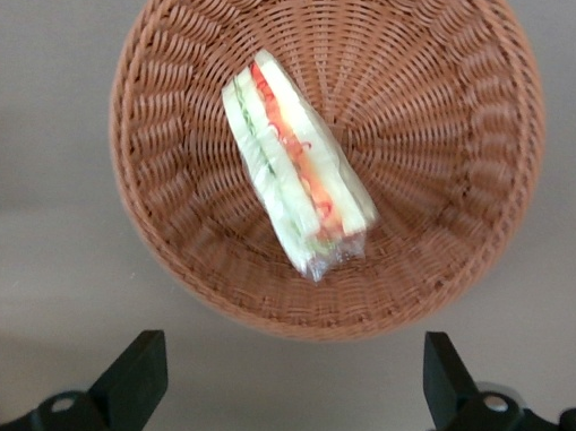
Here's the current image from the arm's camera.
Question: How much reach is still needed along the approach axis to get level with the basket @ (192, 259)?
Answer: About 16.8 centimeters.

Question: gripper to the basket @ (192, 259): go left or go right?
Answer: Left.

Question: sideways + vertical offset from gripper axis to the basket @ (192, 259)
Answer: 9.2 centimeters to the left; 2.3 centimeters down.

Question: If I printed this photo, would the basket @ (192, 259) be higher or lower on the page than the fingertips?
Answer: Higher.

